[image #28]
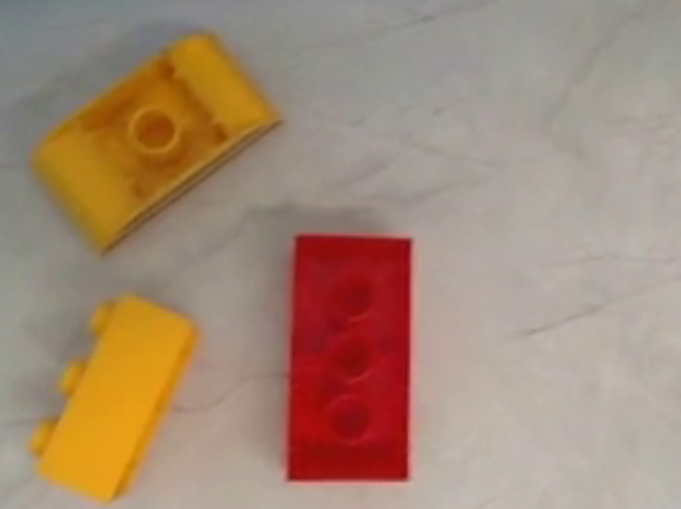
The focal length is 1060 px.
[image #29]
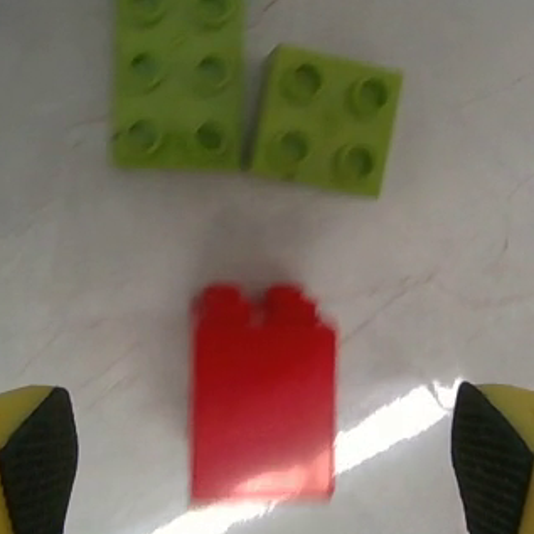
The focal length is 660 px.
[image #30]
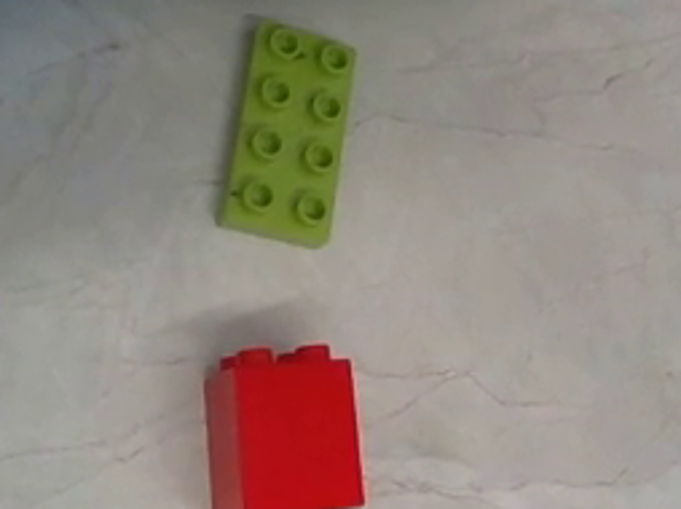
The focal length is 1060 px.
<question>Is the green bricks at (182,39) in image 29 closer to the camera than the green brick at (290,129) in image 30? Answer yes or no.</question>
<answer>Yes</answer>
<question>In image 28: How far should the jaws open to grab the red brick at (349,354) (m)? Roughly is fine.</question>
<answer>0.03 metres</answer>
